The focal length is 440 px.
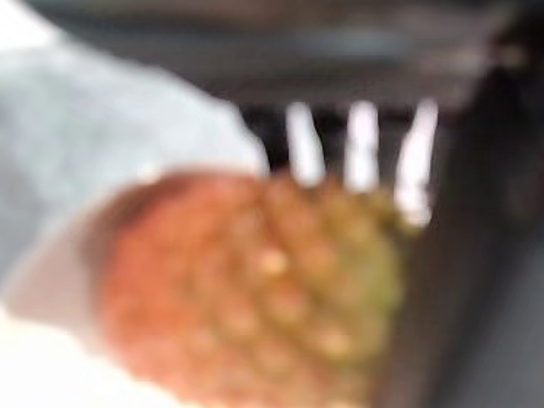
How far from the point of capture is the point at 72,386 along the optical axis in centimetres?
13.7

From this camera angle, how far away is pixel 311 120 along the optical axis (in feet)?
0.39

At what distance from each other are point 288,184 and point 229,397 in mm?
54

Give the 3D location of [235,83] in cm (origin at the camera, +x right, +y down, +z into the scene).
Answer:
(-0.4, -1.6, 6.2)

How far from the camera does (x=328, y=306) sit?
0.297 ft

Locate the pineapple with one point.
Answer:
(247,292)

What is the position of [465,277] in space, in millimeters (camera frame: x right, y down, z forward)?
(24, 9, 51)

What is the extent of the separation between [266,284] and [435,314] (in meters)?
0.05

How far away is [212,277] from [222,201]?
21mm

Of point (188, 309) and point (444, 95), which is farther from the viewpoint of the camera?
point (188, 309)

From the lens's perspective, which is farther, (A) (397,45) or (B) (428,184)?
(B) (428,184)

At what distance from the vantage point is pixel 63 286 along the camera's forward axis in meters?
0.13

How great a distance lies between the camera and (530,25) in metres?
0.04

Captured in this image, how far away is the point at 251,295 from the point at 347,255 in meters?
0.02

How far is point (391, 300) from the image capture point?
8.6cm

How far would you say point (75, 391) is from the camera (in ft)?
0.45

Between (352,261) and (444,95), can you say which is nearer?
(444,95)

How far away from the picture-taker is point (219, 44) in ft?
0.17
